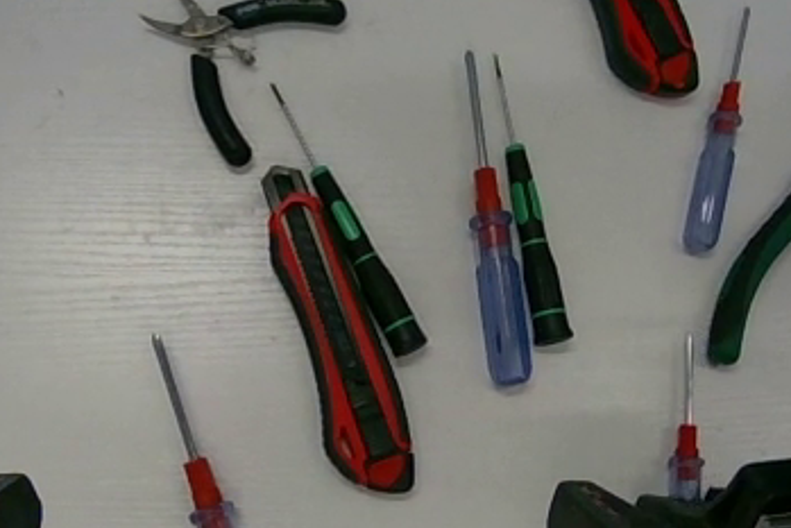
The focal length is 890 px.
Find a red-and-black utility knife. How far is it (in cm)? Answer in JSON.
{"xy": [638, 10], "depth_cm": 42.3}
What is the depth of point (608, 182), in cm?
43.2
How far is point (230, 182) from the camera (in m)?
0.423
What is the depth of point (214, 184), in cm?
42.3
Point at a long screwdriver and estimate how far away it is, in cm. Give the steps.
Location: (502, 293)
Endpoints: (473, 52), (511, 383)
Size in pixels = sqrt((511 - 473)^2 + (383 - 52)^2) = 333 px
Physical size: about 16.5 cm
Distance from the camera = focal length * physical size / size in pixels = 890 * 16.5 / 333 = 44.1 cm
